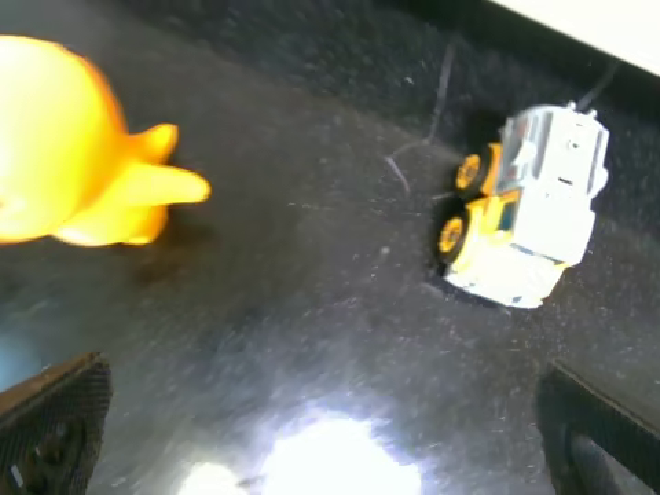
Operator: Figure out whether the surface at column 153, row 99 or the surface at column 476, row 55 is nearer the camera.
1. the surface at column 476, row 55
2. the surface at column 153, row 99
Robot: 2
Operator: how far apart the surface at column 153, row 99 and the surface at column 261, row 422
1. 0.026m
2. 0.105m
3. 0.210m
4. 0.052m
Robot: 3
Operator: So how far away from us is the surface at column 261, row 422 in this picture?
1. 0.175m
2. 0.252m
Robot: 2
Operator: Given the surface at column 26, row 139 and the surface at column 411, row 187, return the one farther from the camera.
1. the surface at column 411, row 187
2. the surface at column 26, row 139
Robot: 1
Operator: what is distance of the surface at column 248, row 58 to the camera
1. 0.296m
2. 0.075m
3. 0.149m
4. 0.038m
Robot: 1
